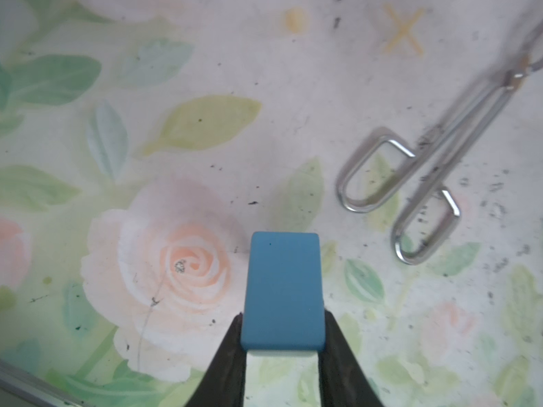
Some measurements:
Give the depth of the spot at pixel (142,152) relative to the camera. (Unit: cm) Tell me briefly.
I'd estimate 12.6 centimeters.

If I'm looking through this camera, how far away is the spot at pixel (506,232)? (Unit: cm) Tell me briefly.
About 15.1 centimeters from the camera.

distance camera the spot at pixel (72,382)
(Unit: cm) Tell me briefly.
About 14.2 centimeters.

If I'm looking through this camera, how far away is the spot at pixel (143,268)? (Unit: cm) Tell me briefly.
Somewhere near 13.5 centimeters.

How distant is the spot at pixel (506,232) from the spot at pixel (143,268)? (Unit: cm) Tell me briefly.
roughly 23.3 centimeters

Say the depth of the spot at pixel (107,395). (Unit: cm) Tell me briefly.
It's about 14.5 centimeters away.

